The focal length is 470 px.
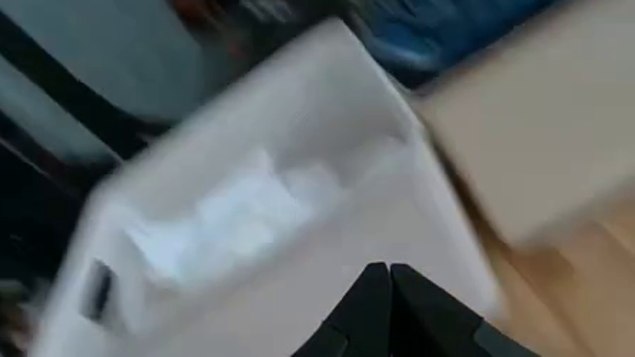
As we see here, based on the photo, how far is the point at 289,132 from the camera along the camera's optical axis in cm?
62.1

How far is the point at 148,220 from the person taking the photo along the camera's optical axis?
64.9 cm

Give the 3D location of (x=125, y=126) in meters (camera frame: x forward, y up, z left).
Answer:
(0.654, 0.071, 0.263)

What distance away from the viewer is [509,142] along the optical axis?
14.96 inches

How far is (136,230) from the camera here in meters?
0.62

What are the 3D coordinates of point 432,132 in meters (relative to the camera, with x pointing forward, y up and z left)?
(0.373, 0.037, -0.094)

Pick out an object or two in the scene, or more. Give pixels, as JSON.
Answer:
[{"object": "white bin", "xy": [242, 232]}]

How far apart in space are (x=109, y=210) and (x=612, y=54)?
57.5 cm

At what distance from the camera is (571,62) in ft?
1.14

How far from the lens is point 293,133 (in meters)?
0.62

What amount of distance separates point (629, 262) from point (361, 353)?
1.329 ft

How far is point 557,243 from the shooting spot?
1.381 ft

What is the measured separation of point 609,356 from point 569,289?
0.07m

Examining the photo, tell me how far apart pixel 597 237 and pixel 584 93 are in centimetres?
13.3

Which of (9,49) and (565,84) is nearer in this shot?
(565,84)

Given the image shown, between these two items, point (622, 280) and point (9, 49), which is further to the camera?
point (9, 49)

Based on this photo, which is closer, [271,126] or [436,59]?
[436,59]

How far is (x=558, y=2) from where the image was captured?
0.33m
